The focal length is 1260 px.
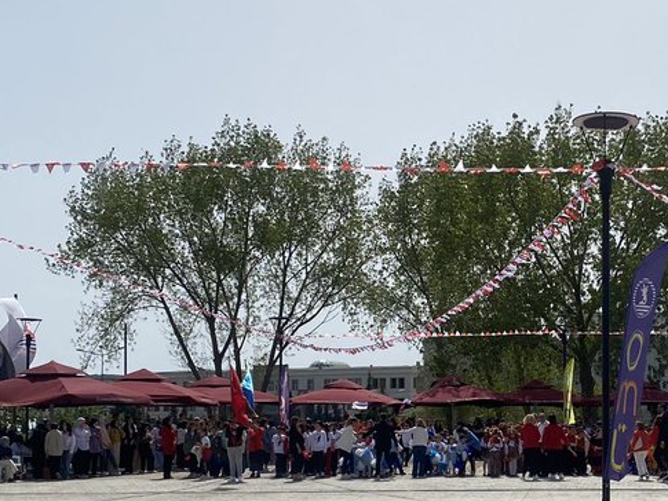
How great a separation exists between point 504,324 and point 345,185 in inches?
306

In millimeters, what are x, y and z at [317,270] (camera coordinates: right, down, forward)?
(-570, 761, 47277)

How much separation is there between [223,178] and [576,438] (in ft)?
64.0

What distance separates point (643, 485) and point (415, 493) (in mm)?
5455

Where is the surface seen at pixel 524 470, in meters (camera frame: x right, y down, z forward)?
(4.47, 5.20, 29.32)

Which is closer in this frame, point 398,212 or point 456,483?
point 456,483

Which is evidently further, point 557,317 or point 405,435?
point 557,317

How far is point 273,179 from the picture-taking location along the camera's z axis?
46067 mm

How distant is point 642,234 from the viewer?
138 feet

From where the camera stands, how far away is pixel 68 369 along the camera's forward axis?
33.6m

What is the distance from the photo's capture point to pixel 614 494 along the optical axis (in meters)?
21.9

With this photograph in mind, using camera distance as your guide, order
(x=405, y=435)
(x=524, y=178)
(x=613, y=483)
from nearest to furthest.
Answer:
(x=613, y=483) < (x=405, y=435) < (x=524, y=178)

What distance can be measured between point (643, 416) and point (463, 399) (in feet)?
38.9

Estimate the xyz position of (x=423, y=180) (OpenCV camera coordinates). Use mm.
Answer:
(3429, -2638, 48398)

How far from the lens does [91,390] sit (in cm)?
3152

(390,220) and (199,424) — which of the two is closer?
(199,424)

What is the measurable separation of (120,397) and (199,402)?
9.16ft

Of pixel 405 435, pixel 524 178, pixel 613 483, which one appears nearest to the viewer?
pixel 613 483

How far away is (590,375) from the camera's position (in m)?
45.1

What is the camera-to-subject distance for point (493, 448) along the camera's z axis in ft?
103

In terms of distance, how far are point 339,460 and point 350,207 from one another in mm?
16426

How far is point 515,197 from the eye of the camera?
4342 centimetres

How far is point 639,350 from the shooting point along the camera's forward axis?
40.3ft
